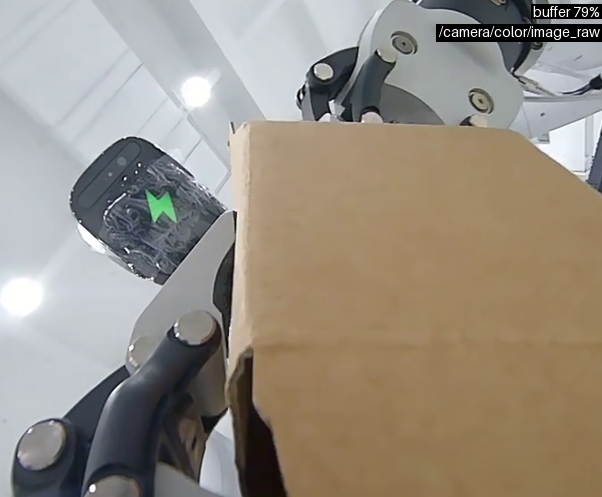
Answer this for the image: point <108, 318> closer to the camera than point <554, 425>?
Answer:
No.
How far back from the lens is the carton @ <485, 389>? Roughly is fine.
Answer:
About 6 centimetres.
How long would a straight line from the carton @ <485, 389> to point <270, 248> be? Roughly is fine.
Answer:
About 4 centimetres.
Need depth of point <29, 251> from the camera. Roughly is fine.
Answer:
About 299 centimetres.
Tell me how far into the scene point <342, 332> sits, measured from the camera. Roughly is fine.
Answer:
About 7 centimetres.
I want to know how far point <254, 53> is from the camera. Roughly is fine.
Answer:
About 384 centimetres.
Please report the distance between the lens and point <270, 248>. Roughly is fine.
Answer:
About 8 centimetres.
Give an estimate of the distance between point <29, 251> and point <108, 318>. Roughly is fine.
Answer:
About 79 centimetres.
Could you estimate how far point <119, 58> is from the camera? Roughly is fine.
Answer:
About 307 centimetres.
